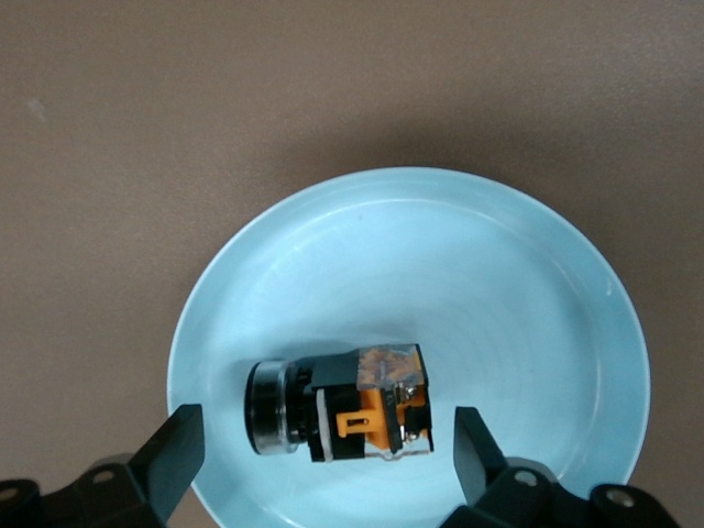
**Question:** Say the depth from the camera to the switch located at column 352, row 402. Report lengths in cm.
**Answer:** 14.8

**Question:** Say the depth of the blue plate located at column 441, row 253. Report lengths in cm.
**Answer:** 16.5

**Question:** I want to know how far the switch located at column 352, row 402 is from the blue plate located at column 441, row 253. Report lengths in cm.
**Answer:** 6.5

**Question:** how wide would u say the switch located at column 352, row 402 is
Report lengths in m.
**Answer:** 0.039

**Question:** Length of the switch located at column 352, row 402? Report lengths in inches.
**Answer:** 2.6

